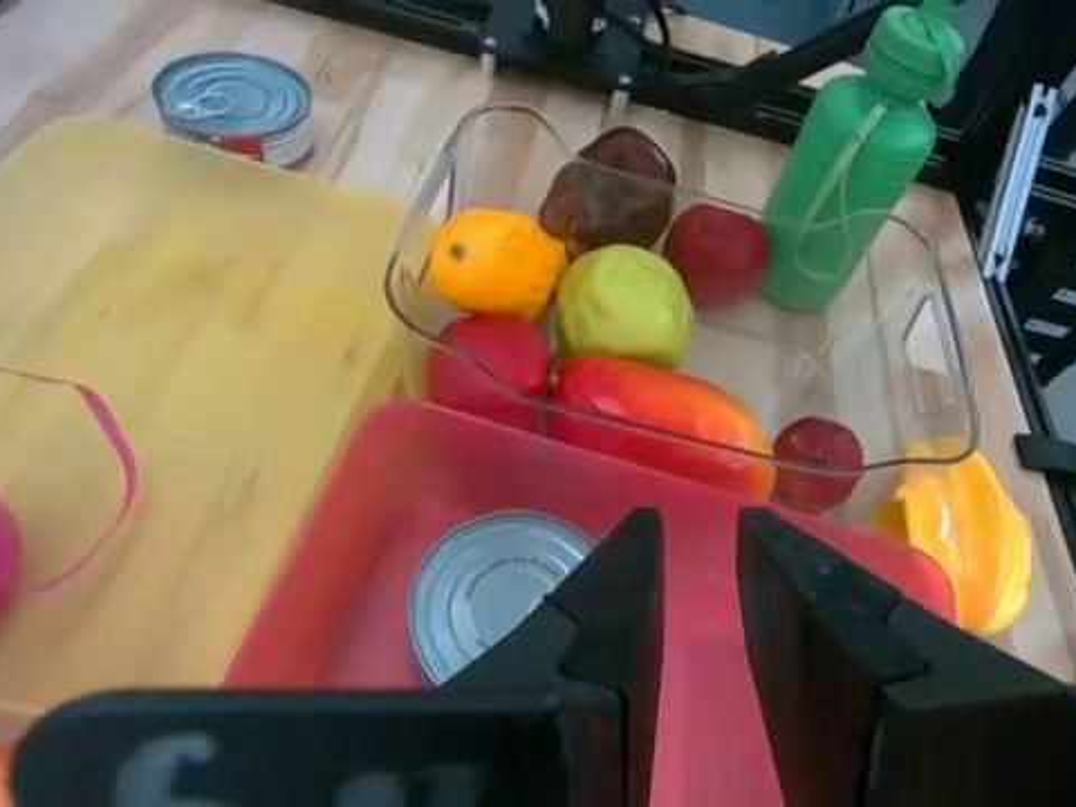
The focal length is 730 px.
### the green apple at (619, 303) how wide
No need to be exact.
7cm.

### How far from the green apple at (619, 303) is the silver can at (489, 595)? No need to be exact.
15cm.

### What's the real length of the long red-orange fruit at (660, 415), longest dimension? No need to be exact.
11cm.

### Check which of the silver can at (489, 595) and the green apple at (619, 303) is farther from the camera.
The green apple.

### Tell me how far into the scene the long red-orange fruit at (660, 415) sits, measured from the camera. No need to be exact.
33cm.

